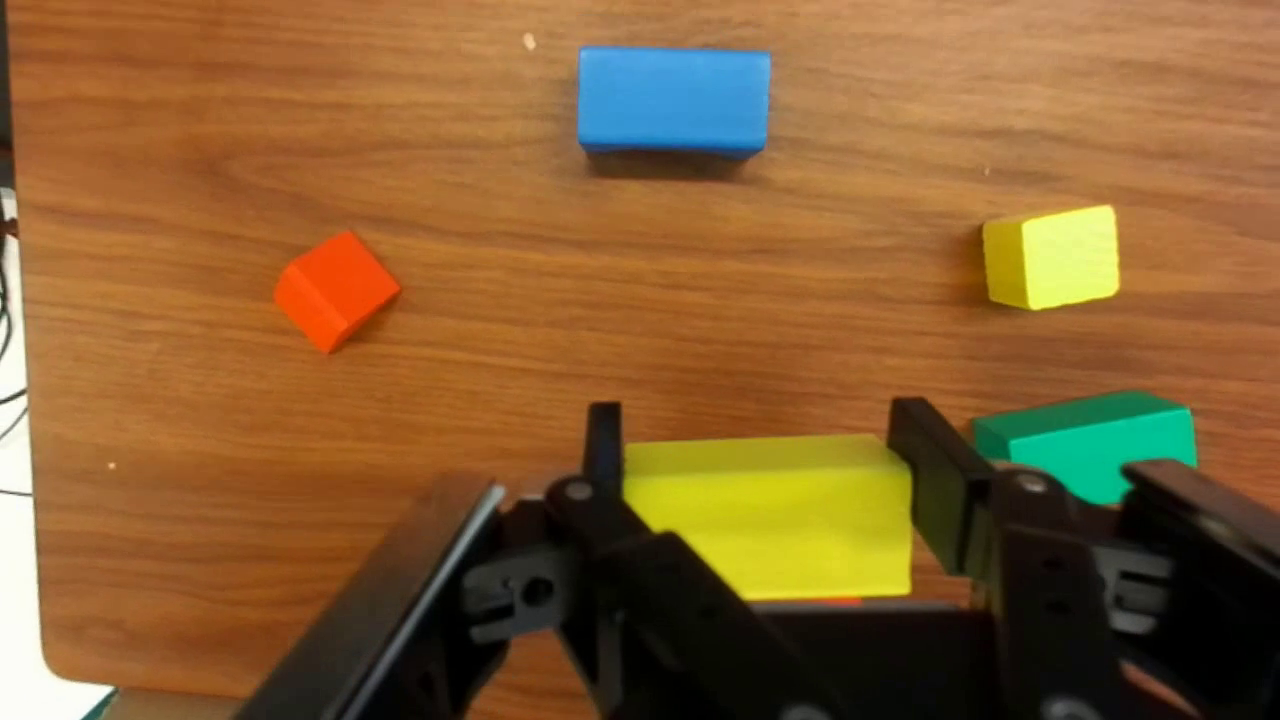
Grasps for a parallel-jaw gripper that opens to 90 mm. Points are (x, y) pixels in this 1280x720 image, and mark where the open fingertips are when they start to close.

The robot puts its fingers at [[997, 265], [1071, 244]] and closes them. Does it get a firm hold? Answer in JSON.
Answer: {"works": false, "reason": "too_narrow"}

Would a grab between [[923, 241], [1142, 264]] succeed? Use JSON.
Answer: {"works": true}

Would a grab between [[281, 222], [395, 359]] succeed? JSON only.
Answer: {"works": true}

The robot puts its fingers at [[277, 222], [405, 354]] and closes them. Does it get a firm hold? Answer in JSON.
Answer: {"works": true}

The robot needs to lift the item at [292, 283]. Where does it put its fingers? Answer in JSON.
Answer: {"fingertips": [[287, 239], [388, 344]]}

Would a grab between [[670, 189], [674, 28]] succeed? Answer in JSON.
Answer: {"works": true}

